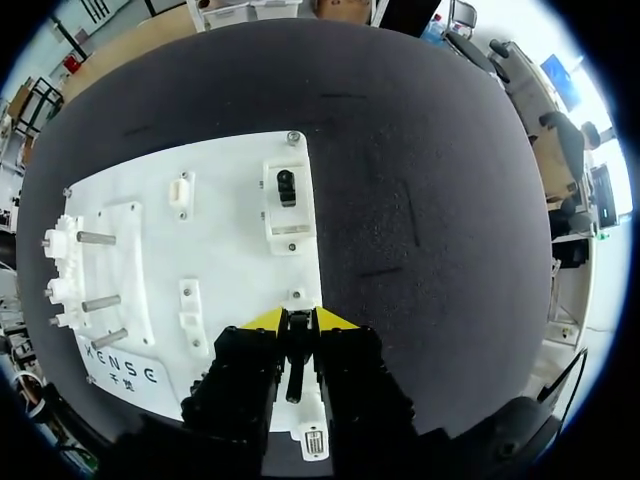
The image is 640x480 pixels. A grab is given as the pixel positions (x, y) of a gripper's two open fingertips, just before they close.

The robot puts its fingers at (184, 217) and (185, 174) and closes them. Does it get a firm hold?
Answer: Yes

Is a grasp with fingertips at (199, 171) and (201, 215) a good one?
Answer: No

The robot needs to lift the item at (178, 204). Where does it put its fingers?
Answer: [[165, 199], [201, 195]]

